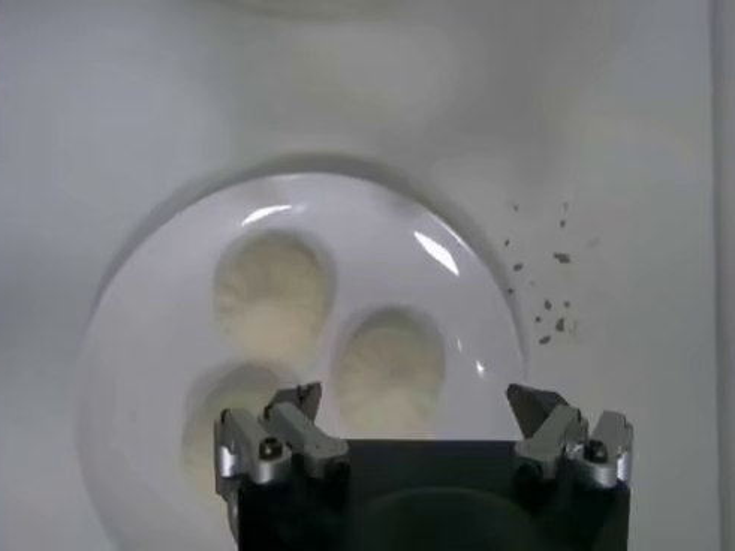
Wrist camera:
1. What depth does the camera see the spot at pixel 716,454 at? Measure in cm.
41
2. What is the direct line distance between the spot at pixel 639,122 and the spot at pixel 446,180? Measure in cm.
19
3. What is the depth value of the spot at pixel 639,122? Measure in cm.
43
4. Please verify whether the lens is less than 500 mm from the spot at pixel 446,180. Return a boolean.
true
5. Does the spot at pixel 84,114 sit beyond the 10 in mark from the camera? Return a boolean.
true
